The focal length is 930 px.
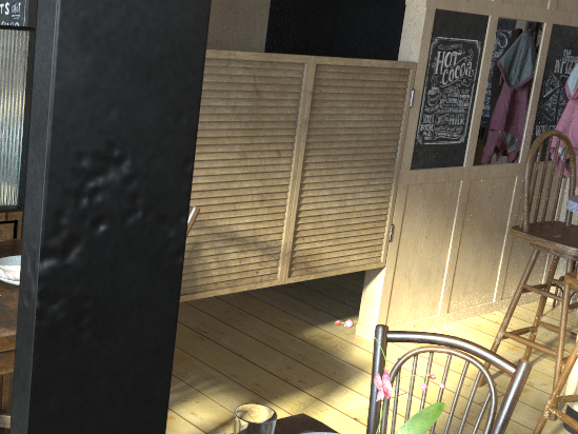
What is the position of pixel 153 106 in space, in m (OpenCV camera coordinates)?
(-0.04, -0.03, 0.27)

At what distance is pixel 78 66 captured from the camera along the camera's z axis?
25cm

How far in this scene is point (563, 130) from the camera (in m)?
5.10

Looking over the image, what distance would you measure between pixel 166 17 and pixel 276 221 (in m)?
3.69

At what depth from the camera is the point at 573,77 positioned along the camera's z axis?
503 cm

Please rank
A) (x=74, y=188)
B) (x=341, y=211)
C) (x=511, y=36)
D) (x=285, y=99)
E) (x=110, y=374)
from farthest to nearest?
(x=511, y=36)
(x=341, y=211)
(x=285, y=99)
(x=110, y=374)
(x=74, y=188)

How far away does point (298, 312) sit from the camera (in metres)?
4.93

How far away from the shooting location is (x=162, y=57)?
0.26 m

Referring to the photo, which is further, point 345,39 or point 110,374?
point 345,39

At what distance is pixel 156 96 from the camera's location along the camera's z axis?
0.27m

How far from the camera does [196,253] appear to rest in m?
3.68

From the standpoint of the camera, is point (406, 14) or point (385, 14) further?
point (385, 14)

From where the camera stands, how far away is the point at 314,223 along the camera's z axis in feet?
13.5

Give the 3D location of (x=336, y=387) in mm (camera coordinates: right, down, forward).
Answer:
(208, 740, 4053)

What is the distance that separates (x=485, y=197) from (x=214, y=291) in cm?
188

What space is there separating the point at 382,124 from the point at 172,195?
4.03 m

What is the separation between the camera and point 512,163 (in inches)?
201

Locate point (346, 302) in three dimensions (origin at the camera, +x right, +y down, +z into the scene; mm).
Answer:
(324, 478, 5187)

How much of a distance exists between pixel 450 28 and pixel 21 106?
2.22m

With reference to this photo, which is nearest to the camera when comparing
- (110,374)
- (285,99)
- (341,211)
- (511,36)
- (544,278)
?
(110,374)

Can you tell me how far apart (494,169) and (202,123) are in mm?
2036

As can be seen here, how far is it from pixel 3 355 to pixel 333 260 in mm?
2143

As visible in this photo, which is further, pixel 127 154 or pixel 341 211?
pixel 341 211
